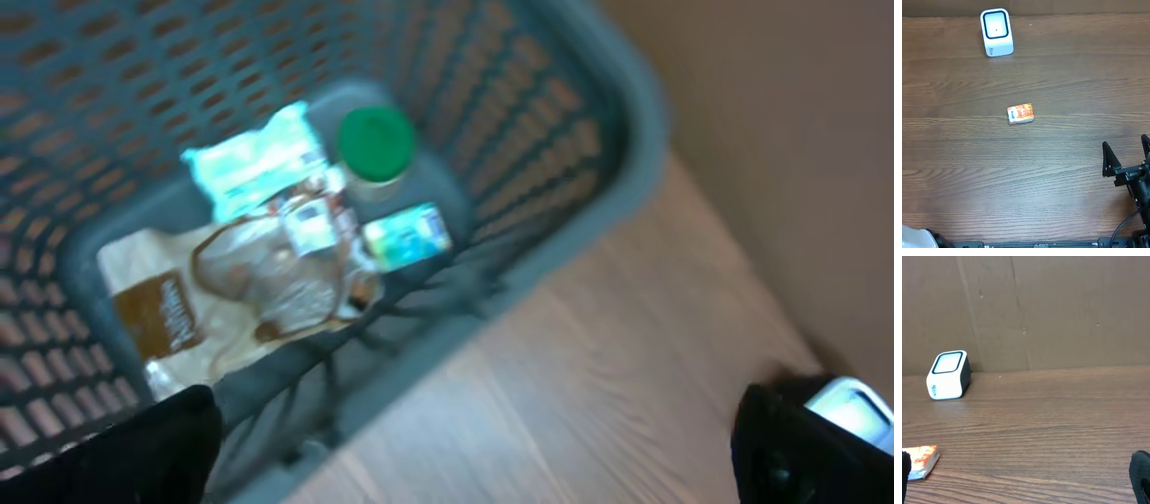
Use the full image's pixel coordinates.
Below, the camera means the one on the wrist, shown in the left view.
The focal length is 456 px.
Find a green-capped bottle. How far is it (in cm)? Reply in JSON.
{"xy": [378, 141], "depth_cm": 40.3}
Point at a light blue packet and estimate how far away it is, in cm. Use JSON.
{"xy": [252, 159], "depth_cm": 43.1}
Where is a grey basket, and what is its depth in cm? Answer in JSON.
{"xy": [586, 84], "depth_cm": 28.2}
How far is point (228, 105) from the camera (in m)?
0.40
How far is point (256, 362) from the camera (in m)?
0.42
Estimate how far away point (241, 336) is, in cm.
40.6
